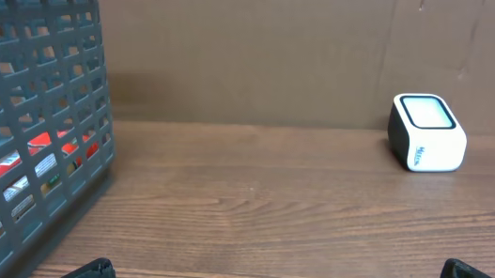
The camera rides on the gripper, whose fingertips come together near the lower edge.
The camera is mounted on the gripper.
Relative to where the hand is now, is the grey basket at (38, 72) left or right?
left

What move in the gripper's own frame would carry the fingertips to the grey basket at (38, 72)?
0.199 m left / 0.032 m up / 0.196 m forward.

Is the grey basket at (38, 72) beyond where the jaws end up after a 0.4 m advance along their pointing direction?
No.

